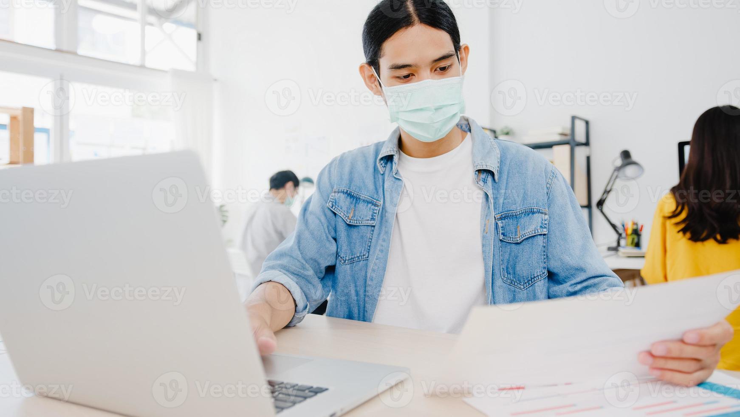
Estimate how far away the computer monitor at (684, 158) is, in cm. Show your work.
Opposite edges: (680, 141), (680, 176)
Real size ~ 20.1 cm
Size in pixels = 176 - 141 = 35 px
Focal length ~ 490 px
Distance = focal length * real size / size in pixels = 490 * 20.1 / 35 = 281.4 cm
